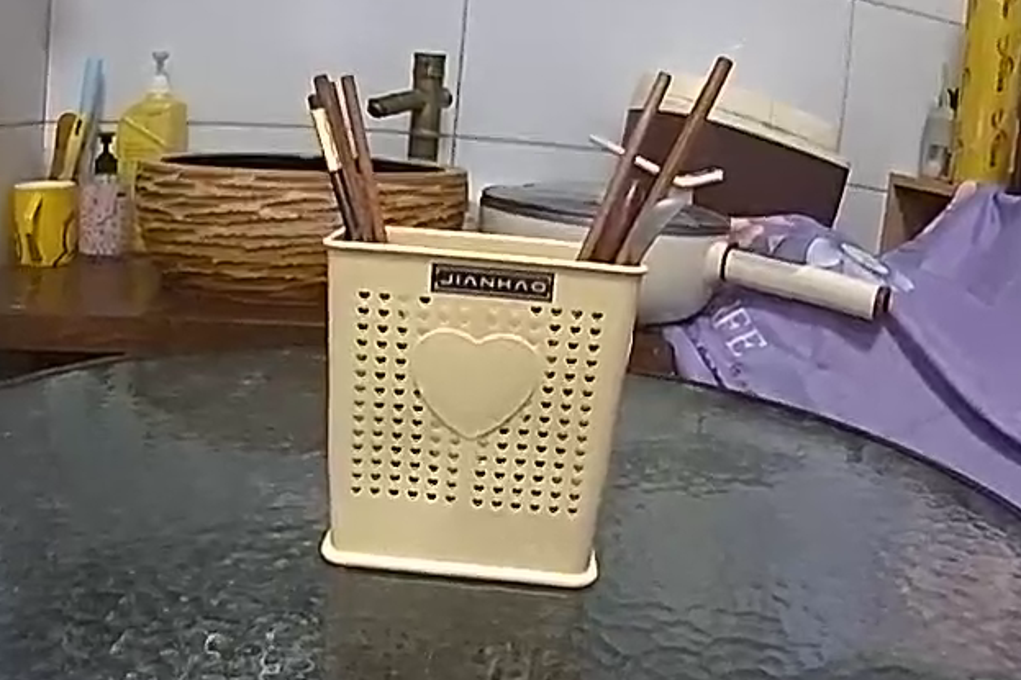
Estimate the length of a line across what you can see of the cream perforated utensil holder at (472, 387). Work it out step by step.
Actual size ≈ 13.2 cm
Opposite edges: (328, 392), (617, 418)
Apparent size = √((617 − 328)² + (418 − 392)²) = 290 px
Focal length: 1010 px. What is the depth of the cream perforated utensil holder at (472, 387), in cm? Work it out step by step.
Depth = focal length × actual size / apparent size = 1010 × 13.2 / 290 = 46.0 cm
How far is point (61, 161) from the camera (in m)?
1.27
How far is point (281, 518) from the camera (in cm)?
53.8
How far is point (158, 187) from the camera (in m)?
1.01
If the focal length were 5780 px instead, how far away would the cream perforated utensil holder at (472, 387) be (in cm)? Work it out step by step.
Depth = focal length × actual size / apparent size = 5780 × 13.2 / 290 = 263.1 cm
